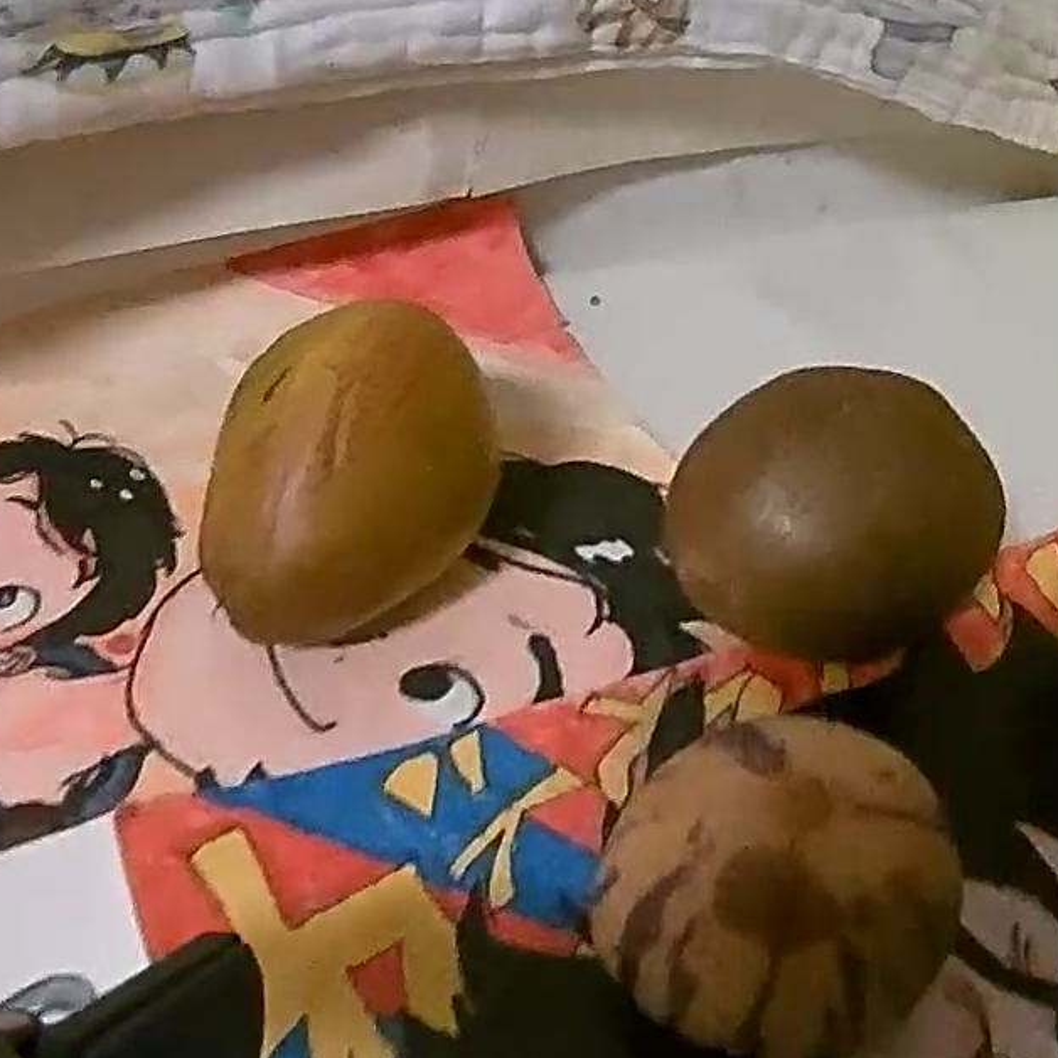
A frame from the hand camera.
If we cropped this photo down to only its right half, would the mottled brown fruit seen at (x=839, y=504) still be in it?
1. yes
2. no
1
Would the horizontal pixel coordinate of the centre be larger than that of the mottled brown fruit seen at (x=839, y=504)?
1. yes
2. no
2
